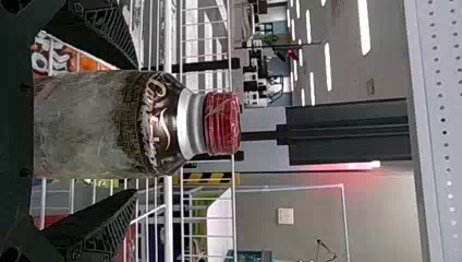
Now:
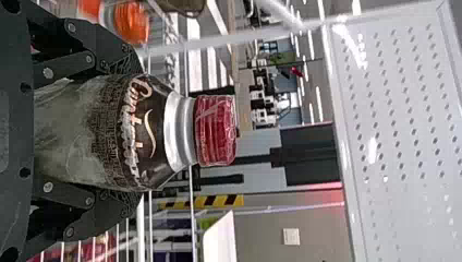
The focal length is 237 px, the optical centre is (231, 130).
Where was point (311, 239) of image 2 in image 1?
[304, 219]
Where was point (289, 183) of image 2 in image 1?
[292, 162]
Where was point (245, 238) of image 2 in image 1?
[239, 216]
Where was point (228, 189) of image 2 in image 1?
[225, 166]
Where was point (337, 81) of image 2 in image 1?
[413, 28]
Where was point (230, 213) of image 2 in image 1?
[228, 190]
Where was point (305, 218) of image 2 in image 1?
[301, 198]
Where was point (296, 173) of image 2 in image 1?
[300, 151]
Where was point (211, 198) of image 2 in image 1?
[207, 175]
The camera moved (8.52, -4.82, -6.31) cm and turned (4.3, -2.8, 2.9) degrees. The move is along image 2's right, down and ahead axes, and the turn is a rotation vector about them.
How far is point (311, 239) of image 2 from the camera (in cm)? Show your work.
Same point in image 1: (304, 219)
Lens distortion: small
Without the rotation = (304, 219) rotated by (-4.3, 2.8, -2.9) degrees = (325, 237)
Disparity in x = 325 − 311 = 14 px
Pixels from centre = 325 − 231 = 94 px
Depth = (focal length × move right − pixels from centre × move ahead) ÷ disparity = (237 × 8.52 − 94 × (-6.31)) ÷ 14 = (2019.24 − (-593.14)) ÷ 14 = 2612.38 ÷ 14 = 186.6 cm
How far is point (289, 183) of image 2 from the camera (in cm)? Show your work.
Same point in image 1: (292, 162)
Lens distortion: small
Without the rotation = (292, 162) rotated by (-4.3, 2.8, -2.9) degrees = (307, 177)
Disparity in x = 307 − 289 = 18 px
Pixels from centre = 307 − 231 = 76 px
Depth = (focal length × move right − pixels from centre × move ahead) ÷ disparity = (237 × 8.52 − 76 × (-6.31)) ÷ 18 = (2019.24 − (-479.56)) ÷ 18 = 2498.8 ÷ 18 = 138.8 cm
